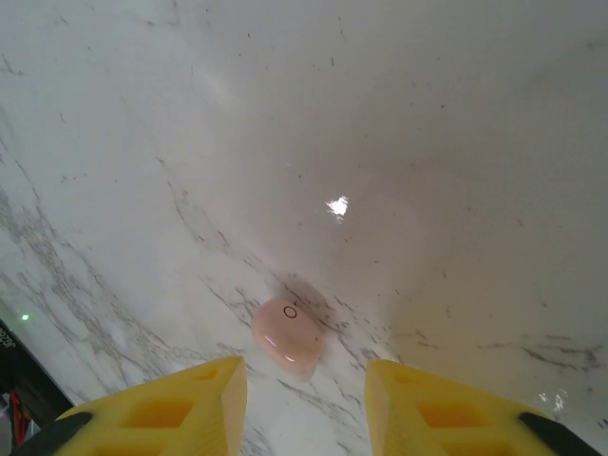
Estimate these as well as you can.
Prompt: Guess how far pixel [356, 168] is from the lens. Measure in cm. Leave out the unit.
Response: 8.3

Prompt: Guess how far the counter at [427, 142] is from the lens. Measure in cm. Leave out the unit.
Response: 7.3

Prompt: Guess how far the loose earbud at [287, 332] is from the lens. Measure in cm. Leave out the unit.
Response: 10.1

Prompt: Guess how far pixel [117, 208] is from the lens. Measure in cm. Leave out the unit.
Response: 14.0

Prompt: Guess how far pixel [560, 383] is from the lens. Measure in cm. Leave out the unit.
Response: 7.8

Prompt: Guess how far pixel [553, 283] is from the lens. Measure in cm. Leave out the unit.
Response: 7.1

